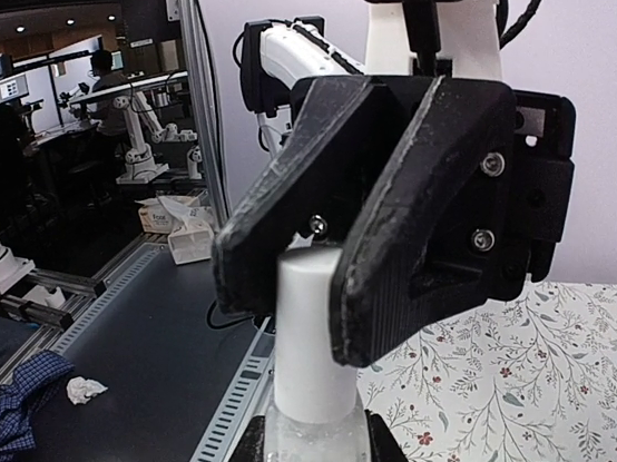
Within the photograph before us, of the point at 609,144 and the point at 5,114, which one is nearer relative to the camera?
the point at 609,144

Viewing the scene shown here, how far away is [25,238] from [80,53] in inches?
79.75

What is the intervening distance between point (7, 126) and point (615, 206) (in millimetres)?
3492

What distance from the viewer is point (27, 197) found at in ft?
8.241

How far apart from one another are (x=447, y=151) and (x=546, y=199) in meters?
0.060

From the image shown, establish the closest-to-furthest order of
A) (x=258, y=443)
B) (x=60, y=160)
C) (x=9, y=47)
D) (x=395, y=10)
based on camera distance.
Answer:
1. (x=258, y=443)
2. (x=395, y=10)
3. (x=60, y=160)
4. (x=9, y=47)

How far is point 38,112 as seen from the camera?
2877 millimetres

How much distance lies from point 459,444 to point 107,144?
10.667ft

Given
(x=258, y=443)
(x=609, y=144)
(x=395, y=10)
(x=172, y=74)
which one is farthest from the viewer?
(x=172, y=74)

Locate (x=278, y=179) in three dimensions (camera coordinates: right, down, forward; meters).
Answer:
(-0.005, -0.009, 0.070)

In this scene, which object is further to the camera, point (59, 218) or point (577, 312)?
point (59, 218)

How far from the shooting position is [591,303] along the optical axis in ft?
1.817

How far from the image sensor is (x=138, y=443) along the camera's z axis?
0.408 m

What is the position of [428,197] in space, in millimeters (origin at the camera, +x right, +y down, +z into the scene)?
(22, -6, 66)

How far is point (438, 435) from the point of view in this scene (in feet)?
1.306

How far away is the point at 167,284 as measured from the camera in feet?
2.395

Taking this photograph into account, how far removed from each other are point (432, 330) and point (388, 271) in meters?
0.559

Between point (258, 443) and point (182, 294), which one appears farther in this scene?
point (182, 294)

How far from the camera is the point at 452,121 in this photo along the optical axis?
0.246ft

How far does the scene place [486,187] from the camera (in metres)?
0.093

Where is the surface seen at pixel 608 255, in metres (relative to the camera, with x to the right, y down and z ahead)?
(0.633, 0.049, 0.626)

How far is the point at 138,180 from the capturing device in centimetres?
122.7

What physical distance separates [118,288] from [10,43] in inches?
192.59
